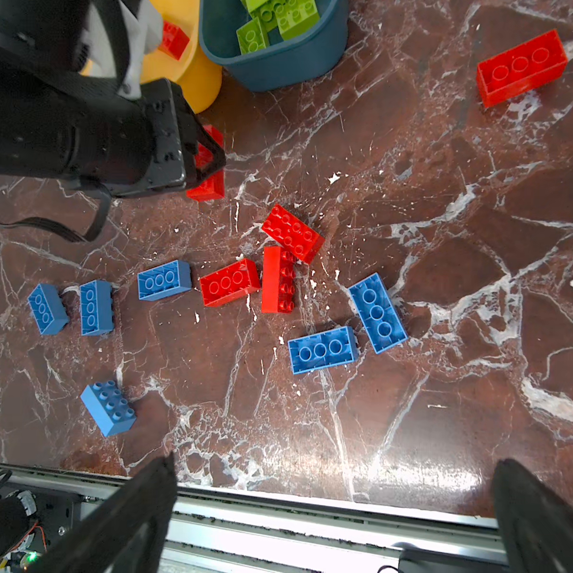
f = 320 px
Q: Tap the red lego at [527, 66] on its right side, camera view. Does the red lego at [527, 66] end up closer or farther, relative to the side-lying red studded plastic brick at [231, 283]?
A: closer
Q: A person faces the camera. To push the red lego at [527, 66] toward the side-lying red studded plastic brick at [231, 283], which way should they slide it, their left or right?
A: right
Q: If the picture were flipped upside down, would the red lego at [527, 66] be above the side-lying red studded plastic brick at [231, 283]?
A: no
